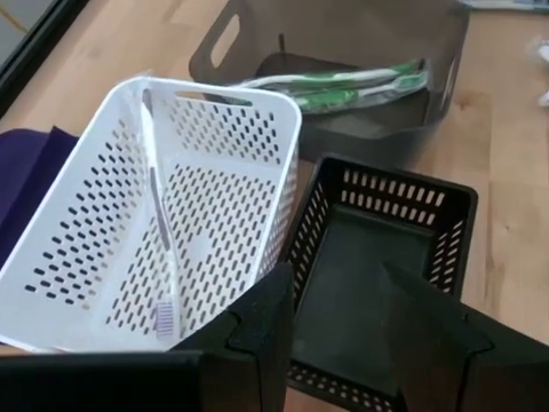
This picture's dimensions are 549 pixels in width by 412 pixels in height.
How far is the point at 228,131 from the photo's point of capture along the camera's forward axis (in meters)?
0.302

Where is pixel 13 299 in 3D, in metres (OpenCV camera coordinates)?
(-0.155, 0.055, 0.228)

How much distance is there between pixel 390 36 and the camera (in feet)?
1.079

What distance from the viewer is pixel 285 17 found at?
358 mm

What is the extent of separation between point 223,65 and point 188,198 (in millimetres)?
121

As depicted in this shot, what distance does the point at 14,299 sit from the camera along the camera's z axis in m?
0.229

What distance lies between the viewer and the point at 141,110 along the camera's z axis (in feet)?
0.941

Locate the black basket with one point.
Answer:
[388, 269]

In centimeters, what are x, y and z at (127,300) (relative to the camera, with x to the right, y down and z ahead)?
(-11.3, 7.3, 29.2)

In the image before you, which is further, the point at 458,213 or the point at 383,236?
the point at 383,236

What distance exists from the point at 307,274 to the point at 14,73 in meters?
0.383

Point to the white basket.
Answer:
(149, 218)

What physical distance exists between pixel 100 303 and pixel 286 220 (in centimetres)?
15.8

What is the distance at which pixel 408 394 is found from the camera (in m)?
0.081

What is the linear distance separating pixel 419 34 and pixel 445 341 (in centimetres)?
32.2

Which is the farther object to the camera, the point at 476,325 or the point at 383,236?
the point at 383,236

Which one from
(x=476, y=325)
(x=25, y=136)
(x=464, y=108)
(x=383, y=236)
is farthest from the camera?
(x=25, y=136)

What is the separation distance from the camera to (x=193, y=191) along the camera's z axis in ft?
1.077

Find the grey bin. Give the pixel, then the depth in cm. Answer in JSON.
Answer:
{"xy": [331, 57], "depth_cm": 37.7}

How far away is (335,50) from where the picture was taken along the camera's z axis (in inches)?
14.50
